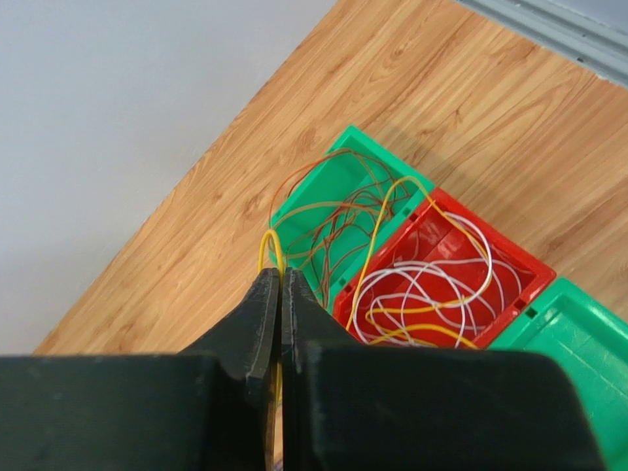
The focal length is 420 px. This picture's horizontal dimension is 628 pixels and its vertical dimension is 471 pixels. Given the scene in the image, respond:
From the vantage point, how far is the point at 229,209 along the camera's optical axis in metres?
0.612

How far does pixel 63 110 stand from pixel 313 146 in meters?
0.321

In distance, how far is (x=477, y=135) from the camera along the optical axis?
465 millimetres

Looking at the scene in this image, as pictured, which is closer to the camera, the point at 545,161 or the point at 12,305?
the point at 545,161

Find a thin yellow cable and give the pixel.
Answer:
(278, 250)

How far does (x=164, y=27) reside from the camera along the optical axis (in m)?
0.503

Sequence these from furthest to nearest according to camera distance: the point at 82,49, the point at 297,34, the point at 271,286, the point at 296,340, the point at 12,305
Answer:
the point at 12,305
the point at 297,34
the point at 82,49
the point at 271,286
the point at 296,340

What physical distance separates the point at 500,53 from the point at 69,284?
72.7 cm

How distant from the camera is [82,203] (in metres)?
0.606

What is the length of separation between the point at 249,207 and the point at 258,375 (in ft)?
1.769

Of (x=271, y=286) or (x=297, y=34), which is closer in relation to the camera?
(x=271, y=286)

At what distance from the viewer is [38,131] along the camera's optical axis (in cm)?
50.1

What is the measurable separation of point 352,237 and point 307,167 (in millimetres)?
123

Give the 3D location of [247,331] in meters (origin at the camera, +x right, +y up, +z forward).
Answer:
(-0.015, -0.021, 0.091)

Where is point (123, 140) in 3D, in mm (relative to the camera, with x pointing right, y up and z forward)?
(-269, 135, 575)

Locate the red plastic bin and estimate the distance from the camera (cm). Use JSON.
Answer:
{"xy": [523, 302], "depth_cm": 33.2}

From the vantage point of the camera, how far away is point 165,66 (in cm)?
53.6

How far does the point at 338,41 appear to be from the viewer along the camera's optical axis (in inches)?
23.47

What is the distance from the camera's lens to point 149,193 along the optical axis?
0.665 metres
